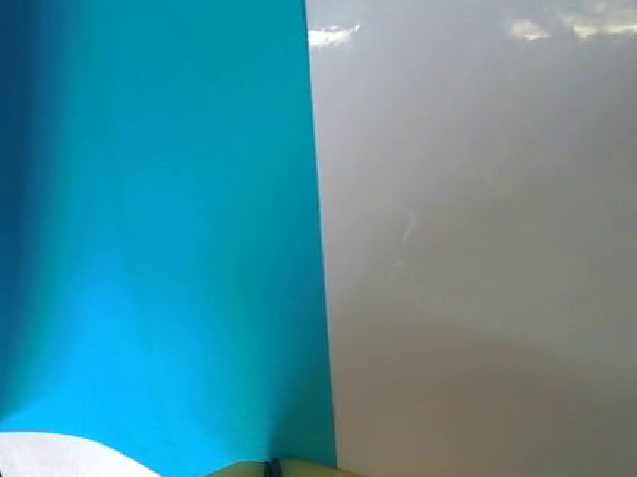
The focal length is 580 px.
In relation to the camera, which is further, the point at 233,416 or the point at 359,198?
the point at 233,416

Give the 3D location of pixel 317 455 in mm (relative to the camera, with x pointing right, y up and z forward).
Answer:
(0, -33, 85)

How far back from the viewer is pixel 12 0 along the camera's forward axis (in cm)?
9.0

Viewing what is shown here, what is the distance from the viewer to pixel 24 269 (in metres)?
0.12

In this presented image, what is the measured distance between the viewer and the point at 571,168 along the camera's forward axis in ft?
0.18

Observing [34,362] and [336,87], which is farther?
[34,362]

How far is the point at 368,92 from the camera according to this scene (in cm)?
6.2

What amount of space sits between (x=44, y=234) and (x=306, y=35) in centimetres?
7.2

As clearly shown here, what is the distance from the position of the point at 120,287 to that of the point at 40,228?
0.02 metres

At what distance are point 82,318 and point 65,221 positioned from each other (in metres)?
0.02

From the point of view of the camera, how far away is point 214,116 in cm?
7.4

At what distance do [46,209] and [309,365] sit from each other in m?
0.06

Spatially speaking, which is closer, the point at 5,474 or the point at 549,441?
the point at 549,441

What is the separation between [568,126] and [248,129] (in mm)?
36

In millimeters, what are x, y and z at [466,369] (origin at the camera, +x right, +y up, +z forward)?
(17, -15, 66)

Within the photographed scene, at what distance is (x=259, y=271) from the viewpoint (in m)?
0.08

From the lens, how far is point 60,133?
0.310 ft

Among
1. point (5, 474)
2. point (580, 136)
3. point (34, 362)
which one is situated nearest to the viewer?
point (580, 136)

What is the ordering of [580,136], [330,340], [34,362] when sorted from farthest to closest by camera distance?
[34,362] → [330,340] → [580,136]

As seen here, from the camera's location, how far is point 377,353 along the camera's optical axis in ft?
0.24

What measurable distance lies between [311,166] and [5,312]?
0.10m

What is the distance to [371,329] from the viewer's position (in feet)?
0.24

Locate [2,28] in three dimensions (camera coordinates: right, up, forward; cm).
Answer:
(-5.3, 3.5, 9.4)
